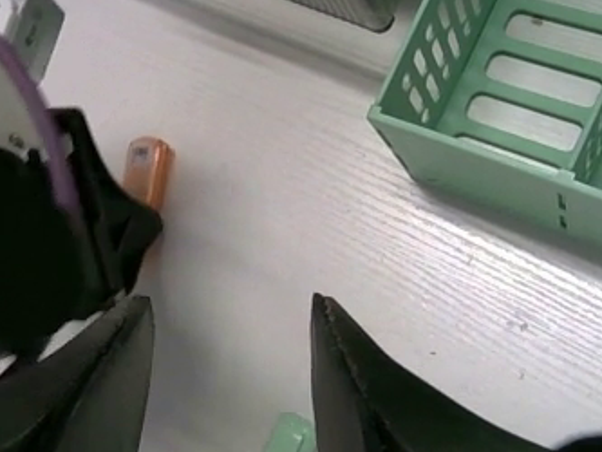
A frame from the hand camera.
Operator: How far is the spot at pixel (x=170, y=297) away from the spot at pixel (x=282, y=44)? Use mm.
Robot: 164
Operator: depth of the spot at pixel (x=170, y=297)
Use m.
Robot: 0.413
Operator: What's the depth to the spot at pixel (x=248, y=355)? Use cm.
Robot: 38.7
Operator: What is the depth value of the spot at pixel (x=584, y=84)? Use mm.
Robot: 357
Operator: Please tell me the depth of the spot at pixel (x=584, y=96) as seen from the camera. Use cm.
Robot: 35.5
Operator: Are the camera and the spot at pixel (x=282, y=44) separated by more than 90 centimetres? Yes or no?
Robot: No.
